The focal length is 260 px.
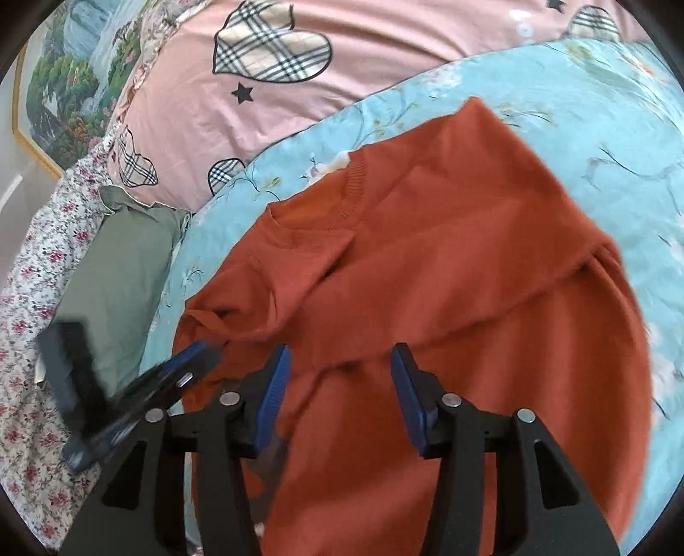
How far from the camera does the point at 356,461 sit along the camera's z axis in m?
0.146

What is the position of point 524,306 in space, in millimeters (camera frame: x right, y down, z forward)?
(116, 13, 136)

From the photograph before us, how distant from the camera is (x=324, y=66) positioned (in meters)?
0.311

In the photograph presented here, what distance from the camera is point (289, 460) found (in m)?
0.167

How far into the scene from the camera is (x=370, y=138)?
33.8 cm

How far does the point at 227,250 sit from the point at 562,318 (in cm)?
46.9

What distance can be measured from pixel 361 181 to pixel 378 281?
0.464ft

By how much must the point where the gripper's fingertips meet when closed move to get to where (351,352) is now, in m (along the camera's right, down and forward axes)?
(0.008, 0.014, 0.064)

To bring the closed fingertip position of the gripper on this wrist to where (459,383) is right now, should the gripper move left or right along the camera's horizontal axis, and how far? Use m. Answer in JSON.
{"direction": "right", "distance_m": 0.071}

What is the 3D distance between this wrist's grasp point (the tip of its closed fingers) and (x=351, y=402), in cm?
6.8

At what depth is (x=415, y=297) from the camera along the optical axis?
0.183 m

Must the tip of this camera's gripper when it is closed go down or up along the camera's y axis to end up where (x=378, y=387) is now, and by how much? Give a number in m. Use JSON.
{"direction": "down", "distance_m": 0.034}

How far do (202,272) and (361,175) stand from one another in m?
0.361

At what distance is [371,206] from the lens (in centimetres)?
27.7

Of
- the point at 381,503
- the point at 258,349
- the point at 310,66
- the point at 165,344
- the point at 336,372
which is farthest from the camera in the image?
the point at 165,344

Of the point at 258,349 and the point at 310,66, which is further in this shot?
the point at 310,66

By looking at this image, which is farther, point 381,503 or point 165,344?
point 165,344

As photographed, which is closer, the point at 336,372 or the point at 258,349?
the point at 336,372

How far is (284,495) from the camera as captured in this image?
0.499 feet

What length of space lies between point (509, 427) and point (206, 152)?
62.8cm

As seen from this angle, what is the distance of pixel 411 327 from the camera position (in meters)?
0.177

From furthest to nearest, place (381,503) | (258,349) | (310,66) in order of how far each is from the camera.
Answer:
(310,66) > (258,349) > (381,503)

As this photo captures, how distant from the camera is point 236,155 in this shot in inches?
19.03

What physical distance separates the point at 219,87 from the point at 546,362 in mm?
562

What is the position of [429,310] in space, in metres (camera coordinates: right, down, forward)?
(0.062, 0.017, 0.174)

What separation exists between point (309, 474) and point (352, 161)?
0.329m

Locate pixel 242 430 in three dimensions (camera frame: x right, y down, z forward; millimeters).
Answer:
(-29, 43, 67)
